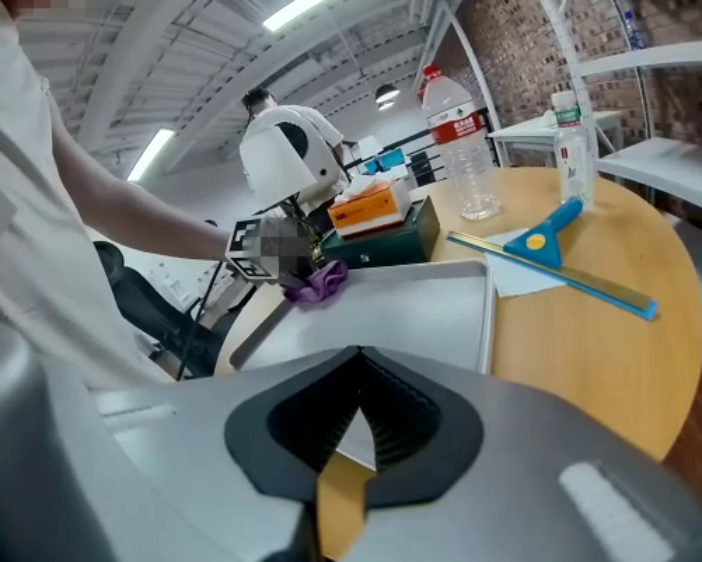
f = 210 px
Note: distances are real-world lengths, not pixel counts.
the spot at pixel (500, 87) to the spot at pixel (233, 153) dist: 494.6 cm
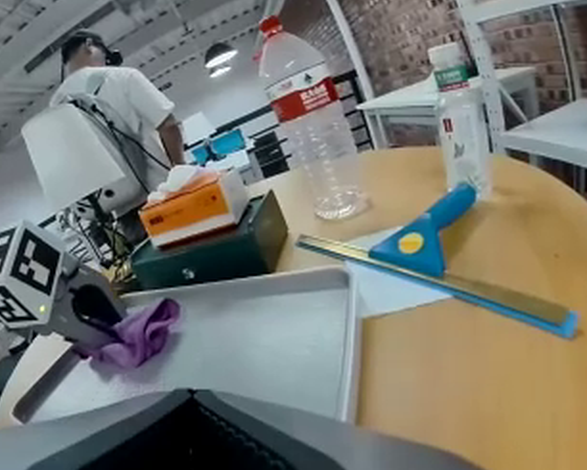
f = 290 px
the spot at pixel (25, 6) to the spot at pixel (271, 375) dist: 335.9 cm
